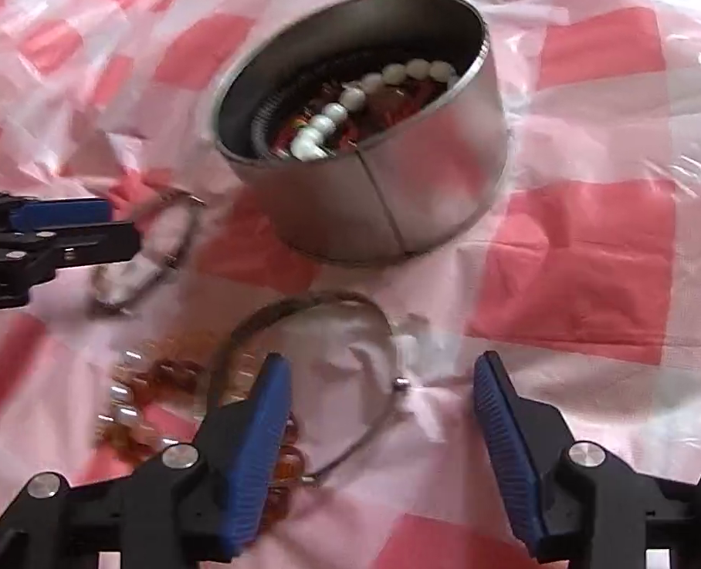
How far away does the point at (698, 287) sit from the point where this was shot? Tell me briefly. The camera is 4.2in from the point at (698, 287).
Tell me the distance from the viewpoint to the point at (645, 174). Tell me briefly. Depth: 4.9in.
How far off is the point at (106, 462) from whoever took this picture? Tell me briefly. The camera is 5.8in from the point at (106, 462).
Which is further off, the point at (647, 411) or the point at (164, 321)? Tell me briefly. The point at (164, 321) is further away.
How far does the camera sit from the point at (322, 92)? Tell me briefly. Looks like 7.1in.
Report the depth value at the point at (390, 502). Tell me briefly. 4.5in from the camera.
